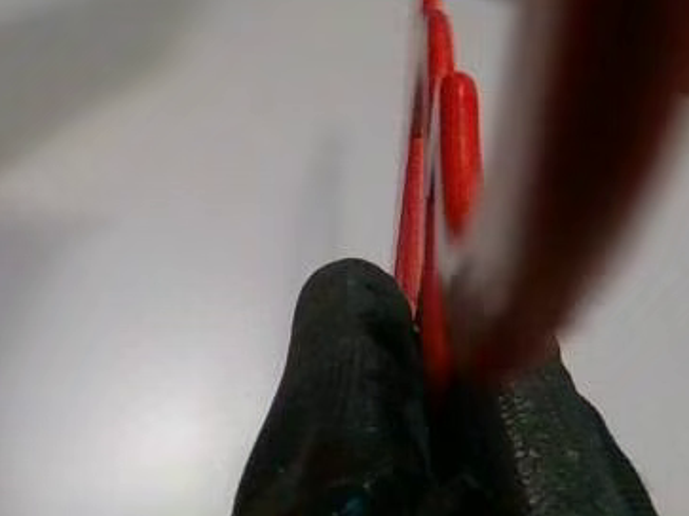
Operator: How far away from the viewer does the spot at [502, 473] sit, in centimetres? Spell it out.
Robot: Six centimetres.
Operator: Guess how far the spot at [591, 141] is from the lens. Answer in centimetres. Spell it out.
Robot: Seven centimetres.
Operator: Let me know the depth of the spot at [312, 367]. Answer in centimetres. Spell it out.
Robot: Eight centimetres.
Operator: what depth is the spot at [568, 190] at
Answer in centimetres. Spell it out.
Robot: Eight centimetres.
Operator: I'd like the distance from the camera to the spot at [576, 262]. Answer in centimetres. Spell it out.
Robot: Eight centimetres.
